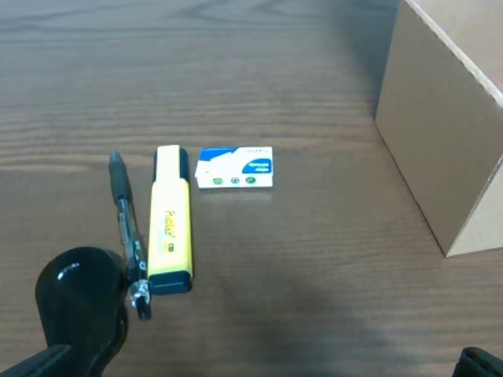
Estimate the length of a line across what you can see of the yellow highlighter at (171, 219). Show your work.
Physical span ≈ 2.5 cm
Endpoints: (150, 219), (190, 219)
Span in the image = 190 - 150 = 40 px
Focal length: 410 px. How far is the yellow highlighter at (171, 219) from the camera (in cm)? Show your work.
Depth = focal length × physical span / span in the image = 410 × 2.5 / 40 = 25.6 cm
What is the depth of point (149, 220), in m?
0.27
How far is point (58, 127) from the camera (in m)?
0.34
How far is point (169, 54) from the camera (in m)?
0.40
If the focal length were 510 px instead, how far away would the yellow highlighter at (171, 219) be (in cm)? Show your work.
Depth = focal length × physical span / span in the image = 510 × 2.5 / 40 = 31.9 cm
